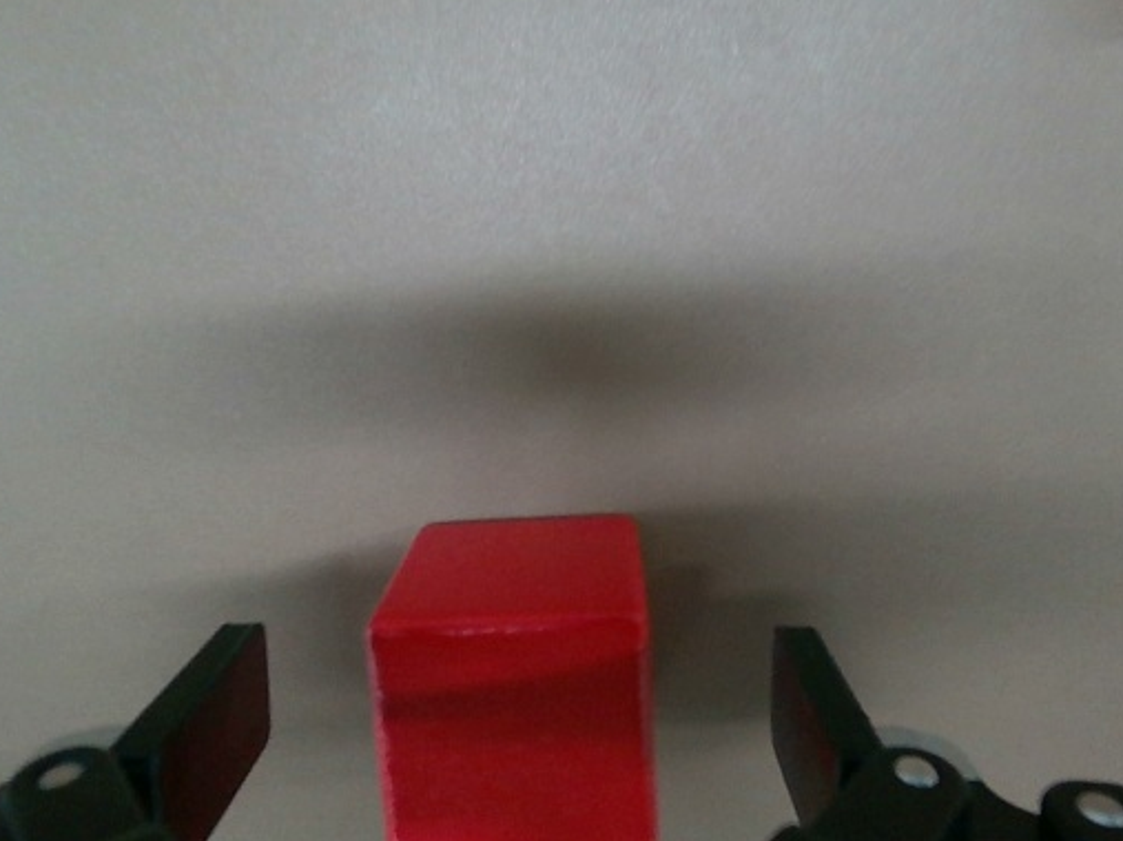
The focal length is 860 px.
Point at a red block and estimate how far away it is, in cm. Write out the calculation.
Location: (508, 634)
Opposite edges: (375, 688), (647, 678)
Size in the image = √((647 - 375)² + (688 - 678)²) = 272 px
Physical size ≈ 4.7 cm
Depth = focal length × physical size / size in the image = 860 × 4.7 / 272 = 14.9 cm
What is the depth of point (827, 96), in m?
0.182
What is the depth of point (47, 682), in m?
0.202
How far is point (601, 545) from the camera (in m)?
0.176
